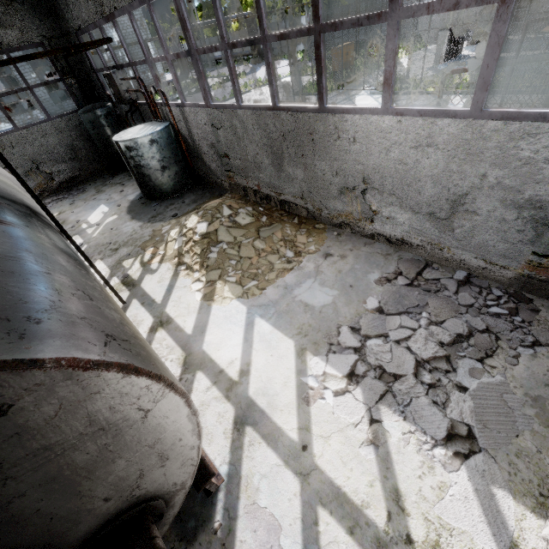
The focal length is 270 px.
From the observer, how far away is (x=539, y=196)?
3775mm

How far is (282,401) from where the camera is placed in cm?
407

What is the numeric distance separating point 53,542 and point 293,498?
2321 millimetres

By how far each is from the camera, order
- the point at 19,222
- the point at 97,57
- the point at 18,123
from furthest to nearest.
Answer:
1. the point at 18,123
2. the point at 97,57
3. the point at 19,222

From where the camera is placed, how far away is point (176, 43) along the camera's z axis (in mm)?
30750

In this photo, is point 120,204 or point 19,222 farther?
point 120,204

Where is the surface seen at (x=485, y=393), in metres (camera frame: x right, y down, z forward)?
(2.80, 1.58, 3.65)

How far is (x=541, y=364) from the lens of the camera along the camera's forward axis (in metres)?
3.80

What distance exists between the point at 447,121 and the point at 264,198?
206 inches

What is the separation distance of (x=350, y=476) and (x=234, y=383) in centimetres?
202

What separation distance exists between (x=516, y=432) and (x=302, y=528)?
2.76m

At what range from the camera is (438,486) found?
307 centimetres

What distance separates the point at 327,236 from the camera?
6.77 meters

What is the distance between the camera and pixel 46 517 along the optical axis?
6.00 ft

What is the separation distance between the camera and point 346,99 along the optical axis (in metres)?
16.0

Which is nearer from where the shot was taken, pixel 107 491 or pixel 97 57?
pixel 107 491

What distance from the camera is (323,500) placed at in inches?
125

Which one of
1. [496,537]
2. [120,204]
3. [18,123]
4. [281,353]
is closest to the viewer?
[496,537]

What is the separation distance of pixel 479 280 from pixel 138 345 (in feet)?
18.3

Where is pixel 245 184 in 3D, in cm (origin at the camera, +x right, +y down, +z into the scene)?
(-91, -283, 868)

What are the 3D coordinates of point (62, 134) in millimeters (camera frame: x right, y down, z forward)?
(-9710, -6415, 12555)

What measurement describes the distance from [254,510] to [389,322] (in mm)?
3240

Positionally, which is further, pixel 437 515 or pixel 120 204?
pixel 120 204
